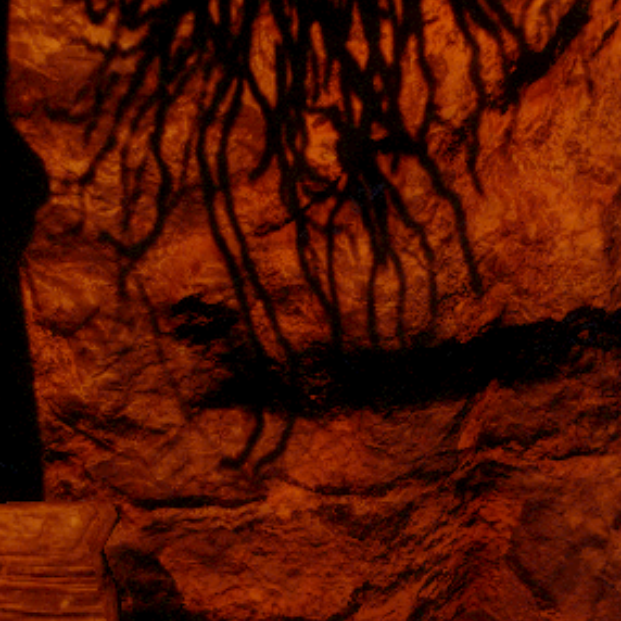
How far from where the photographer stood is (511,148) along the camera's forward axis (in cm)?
135

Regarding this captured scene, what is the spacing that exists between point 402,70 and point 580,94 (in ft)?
1.14

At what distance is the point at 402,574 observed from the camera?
1.56m

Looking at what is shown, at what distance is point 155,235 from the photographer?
1.48m

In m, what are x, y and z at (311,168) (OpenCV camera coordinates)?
(0.01, -0.29, 1.43)

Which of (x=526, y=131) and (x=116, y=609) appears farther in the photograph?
(x=526, y=131)

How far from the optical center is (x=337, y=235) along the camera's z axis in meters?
1.44

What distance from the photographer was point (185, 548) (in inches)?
62.1

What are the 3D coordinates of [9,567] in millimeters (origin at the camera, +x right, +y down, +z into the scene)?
(-456, 396, 1103)

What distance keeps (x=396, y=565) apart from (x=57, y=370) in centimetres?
85

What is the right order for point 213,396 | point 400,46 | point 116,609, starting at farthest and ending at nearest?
point 213,396, point 400,46, point 116,609

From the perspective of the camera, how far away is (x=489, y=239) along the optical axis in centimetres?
139

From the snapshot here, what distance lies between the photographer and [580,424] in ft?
4.79

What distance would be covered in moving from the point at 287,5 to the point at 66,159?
1.77 ft

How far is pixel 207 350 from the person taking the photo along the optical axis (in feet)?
5.01

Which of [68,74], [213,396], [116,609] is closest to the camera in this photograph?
[116,609]

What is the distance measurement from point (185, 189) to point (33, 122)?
0.31 metres

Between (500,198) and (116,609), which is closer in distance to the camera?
(116,609)

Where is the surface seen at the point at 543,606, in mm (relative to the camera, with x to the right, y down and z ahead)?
(555, 702, 1585)

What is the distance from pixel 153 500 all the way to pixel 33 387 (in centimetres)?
35

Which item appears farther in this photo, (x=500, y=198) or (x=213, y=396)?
(x=213, y=396)

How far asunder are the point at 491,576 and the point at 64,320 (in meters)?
1.14

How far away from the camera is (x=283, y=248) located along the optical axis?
1.49 meters
